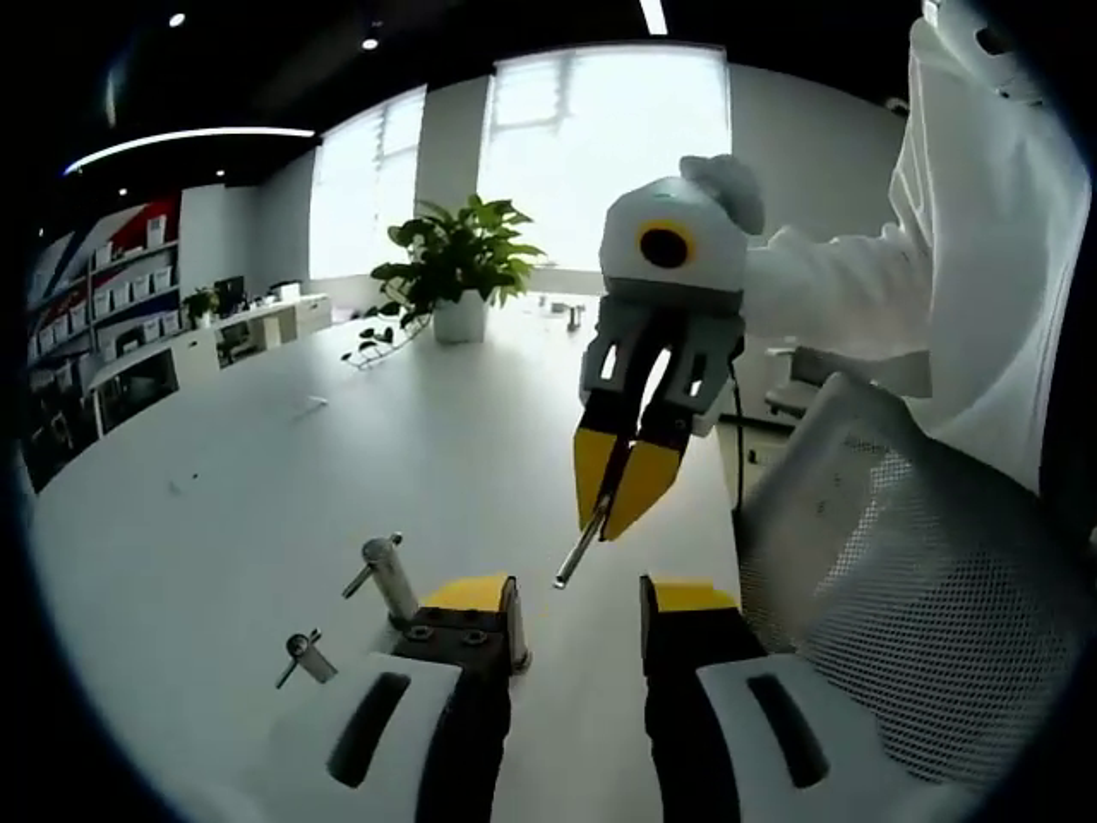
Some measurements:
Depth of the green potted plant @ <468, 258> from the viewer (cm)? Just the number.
74.2
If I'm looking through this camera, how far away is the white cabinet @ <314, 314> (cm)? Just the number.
249.7
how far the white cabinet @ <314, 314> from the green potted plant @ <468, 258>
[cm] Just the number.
272.2
